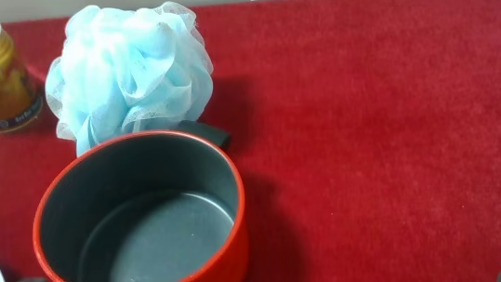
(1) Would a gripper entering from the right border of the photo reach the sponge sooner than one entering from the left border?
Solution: no
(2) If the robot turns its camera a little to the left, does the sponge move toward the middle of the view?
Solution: yes
